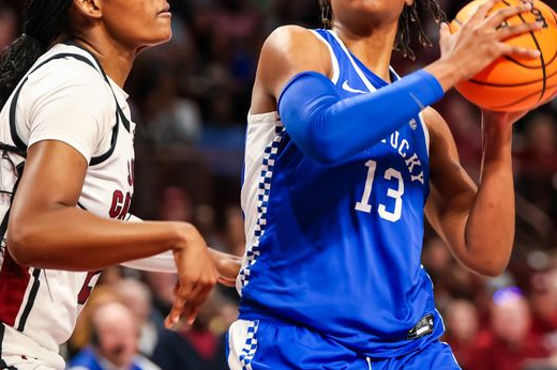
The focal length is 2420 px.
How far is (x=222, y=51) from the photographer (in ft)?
76.7

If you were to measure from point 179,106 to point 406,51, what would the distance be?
13.3 metres

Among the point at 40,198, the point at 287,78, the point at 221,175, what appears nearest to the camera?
the point at 40,198

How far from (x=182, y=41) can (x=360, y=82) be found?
15959 millimetres

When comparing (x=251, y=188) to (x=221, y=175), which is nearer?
(x=251, y=188)

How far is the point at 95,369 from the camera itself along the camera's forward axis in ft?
44.4

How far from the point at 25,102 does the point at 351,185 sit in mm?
1116

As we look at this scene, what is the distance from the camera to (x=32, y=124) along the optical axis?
19.0 ft

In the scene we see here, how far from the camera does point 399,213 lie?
6.73 metres

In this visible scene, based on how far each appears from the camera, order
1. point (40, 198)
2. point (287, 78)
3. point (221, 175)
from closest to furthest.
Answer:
point (40, 198)
point (287, 78)
point (221, 175)

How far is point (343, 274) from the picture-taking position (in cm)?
650

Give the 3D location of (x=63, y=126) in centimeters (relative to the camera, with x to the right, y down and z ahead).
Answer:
(-50, -14, 565)

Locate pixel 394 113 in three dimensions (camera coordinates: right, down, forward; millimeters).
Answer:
(290, -178, 6034)

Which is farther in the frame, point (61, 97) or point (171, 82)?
point (171, 82)

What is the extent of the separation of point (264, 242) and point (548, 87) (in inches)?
37.7

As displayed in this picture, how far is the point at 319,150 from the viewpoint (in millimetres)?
6073

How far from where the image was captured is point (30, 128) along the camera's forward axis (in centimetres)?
588

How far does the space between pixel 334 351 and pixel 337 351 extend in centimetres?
1

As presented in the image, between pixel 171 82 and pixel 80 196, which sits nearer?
pixel 80 196

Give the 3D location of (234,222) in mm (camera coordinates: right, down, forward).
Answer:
(-343, 294, 18699)

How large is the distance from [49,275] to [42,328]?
0.45 ft

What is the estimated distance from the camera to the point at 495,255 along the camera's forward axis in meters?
7.35

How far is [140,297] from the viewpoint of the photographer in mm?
15430
